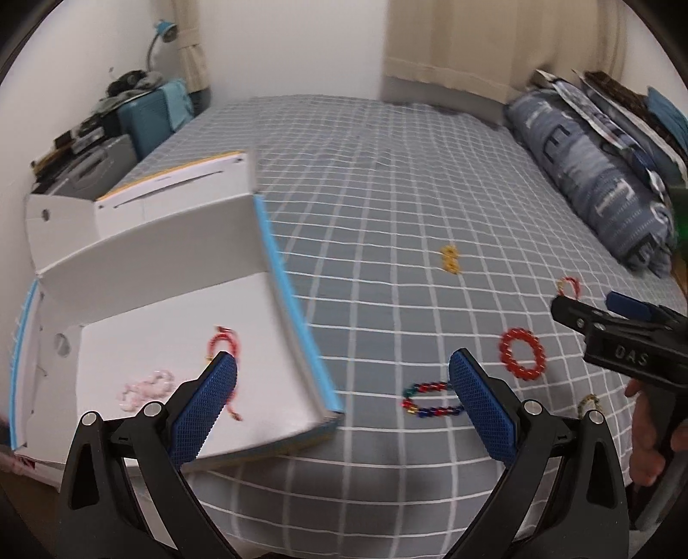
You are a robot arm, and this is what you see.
[request] How far away from the viewer does the spot at pixel (339, 170) sit (cm)? Reply in plain English.
[reply] About 57.9 cm from the camera.
[request] Tell me the distance between the camera and the open white box at (241, 280). Give it in cm. Reply in plain English.
[reply] It's roughly 33.1 cm from the lens.
